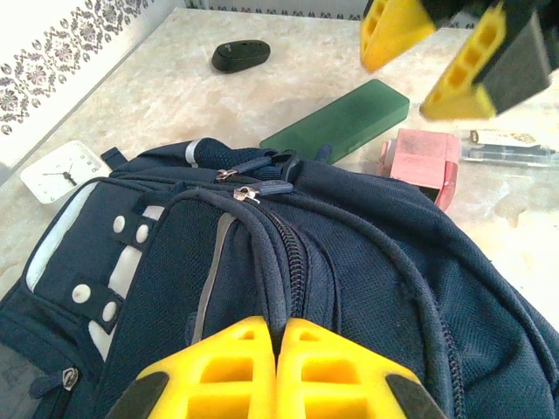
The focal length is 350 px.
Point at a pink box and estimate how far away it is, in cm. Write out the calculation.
Pixel: (419, 161)
Edges: (379, 158), (457, 174)
Size in the image = sqrt((457 - 379)^2 + (174 - 158)^2) = 80 px
Real size ≈ 8.0 cm
Distance from the camera = focal length * real size / size in the image = 350 * 8.0 / 80 = 35.0 cm
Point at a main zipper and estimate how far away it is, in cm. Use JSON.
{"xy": [296, 273], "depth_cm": 11.4}
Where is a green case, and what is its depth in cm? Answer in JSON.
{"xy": [341, 122], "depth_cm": 43.4}
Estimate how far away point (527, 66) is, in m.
0.180
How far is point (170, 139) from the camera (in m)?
0.488
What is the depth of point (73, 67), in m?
0.550
